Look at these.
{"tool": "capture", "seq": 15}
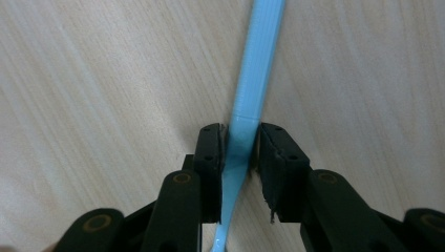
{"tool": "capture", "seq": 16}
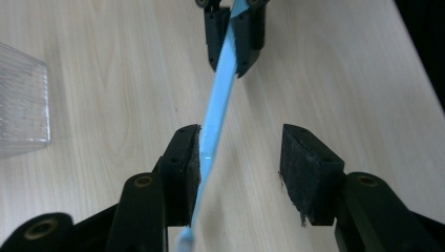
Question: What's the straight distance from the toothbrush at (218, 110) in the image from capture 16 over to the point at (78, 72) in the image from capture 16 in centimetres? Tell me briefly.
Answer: ~18.0 cm

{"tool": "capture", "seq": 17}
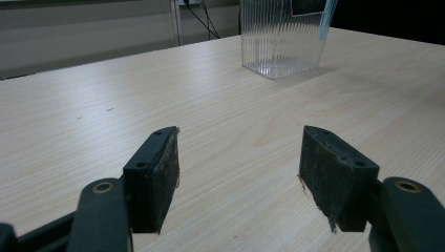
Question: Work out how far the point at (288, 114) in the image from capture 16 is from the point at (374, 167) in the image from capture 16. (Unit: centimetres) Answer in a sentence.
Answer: That's roughly 6.9 cm.

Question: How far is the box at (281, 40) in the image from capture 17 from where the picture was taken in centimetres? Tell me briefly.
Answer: Roughly 28.9 cm from the viewpoint.

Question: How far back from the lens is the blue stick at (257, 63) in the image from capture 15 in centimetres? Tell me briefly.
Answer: Roughly 9.6 cm from the viewpoint.

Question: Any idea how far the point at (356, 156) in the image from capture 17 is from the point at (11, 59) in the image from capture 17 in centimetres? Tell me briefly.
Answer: Straight line: 155.7 cm.

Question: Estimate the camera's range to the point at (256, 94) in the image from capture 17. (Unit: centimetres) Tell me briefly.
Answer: Somewhere near 29.0 cm.

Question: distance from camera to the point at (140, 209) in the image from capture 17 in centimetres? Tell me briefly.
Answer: About 7.0 cm from the camera.

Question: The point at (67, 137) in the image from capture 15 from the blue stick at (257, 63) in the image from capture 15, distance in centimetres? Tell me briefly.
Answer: About 9.5 cm.

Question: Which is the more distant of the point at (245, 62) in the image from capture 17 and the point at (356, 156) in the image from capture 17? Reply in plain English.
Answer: The point at (245, 62) in the image from capture 17, I'd say.

